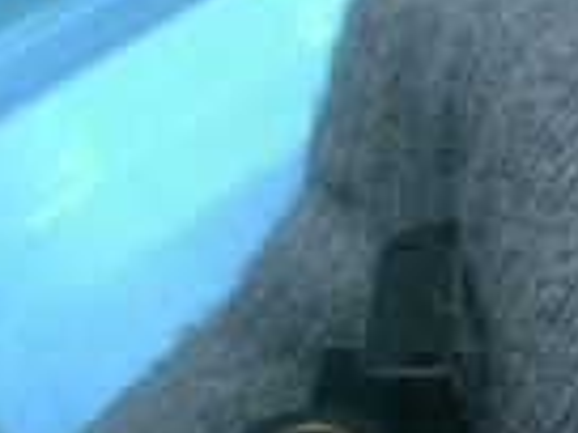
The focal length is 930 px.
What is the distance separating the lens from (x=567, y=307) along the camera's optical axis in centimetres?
9.4

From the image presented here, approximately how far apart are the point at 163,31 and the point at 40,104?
0.036 meters

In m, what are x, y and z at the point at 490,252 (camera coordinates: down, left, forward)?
(0.004, -0.022, 0.099)

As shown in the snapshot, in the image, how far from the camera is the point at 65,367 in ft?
0.707

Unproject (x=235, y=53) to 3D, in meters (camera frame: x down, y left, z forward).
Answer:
(-0.041, 0.012, 0.251)

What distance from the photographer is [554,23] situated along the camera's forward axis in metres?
0.105

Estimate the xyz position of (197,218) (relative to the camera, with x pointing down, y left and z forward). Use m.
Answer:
(0.001, 0.020, 0.229)

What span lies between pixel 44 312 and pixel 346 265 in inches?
4.58

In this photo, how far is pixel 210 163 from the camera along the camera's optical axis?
0.236 metres

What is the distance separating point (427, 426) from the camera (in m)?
0.079

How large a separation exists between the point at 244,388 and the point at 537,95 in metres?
0.052

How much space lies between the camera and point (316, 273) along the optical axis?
125 millimetres

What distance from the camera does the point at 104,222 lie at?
23.2 cm

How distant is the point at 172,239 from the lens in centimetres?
22.7

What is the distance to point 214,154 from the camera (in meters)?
0.237
